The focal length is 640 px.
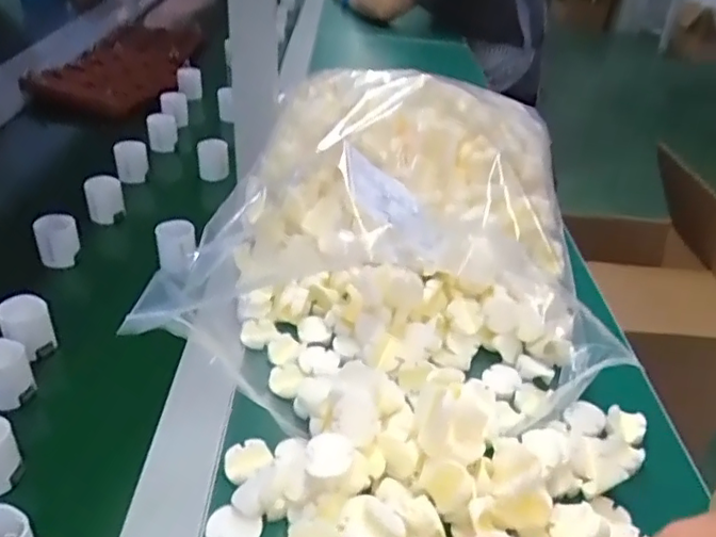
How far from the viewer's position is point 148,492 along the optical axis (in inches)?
13.89

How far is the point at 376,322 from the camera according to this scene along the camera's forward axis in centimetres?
45.1

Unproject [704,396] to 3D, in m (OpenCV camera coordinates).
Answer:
(0.648, 0.240, 1.162)

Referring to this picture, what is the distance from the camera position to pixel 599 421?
41.4cm

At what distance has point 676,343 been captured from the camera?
1.092m

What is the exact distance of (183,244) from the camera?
540 mm

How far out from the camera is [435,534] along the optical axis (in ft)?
1.048

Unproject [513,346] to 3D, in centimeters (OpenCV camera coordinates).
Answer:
(11.2, 5.7, 45.8)

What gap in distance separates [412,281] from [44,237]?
303 millimetres

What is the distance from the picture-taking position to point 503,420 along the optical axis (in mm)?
415

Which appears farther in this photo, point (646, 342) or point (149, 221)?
point (646, 342)

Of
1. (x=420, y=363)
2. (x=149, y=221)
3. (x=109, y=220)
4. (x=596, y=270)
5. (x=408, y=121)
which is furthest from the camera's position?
(x=596, y=270)

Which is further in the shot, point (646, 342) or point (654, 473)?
point (646, 342)

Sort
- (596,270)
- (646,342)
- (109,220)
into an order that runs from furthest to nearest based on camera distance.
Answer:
(596,270)
(646,342)
(109,220)

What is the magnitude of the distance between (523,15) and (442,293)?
38.81 inches

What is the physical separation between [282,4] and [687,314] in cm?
105.4

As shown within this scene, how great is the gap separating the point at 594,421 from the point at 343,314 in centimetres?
18.7

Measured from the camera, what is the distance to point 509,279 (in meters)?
0.477

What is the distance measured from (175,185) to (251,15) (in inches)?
9.82

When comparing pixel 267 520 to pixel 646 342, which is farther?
pixel 646 342

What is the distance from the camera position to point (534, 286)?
18.79 inches

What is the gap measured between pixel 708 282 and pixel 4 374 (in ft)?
4.047

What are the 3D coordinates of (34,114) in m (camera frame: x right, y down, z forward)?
(-0.416, -0.199, 0.859)
